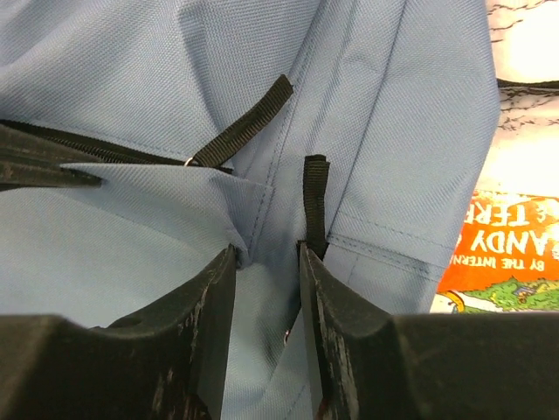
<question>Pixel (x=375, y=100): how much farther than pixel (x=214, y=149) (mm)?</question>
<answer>Approximately 21 mm.</answer>
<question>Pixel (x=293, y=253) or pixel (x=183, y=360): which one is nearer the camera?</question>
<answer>Pixel (x=183, y=360).</answer>
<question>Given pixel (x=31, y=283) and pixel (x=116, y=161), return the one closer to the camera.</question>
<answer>Pixel (x=116, y=161).</answer>
